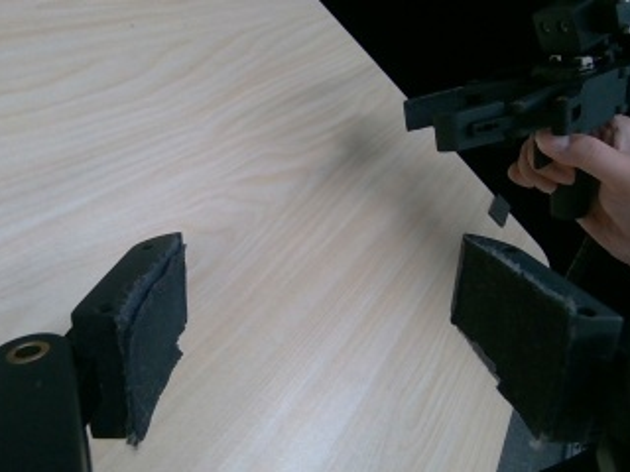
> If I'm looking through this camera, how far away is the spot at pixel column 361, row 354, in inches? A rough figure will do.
11
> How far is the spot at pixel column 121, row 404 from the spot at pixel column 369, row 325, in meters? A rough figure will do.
0.23
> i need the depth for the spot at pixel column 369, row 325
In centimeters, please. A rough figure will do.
29
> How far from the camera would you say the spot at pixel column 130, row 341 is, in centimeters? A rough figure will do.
7
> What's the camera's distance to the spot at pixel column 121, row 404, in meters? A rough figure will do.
0.07
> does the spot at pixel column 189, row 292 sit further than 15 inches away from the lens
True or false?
False.
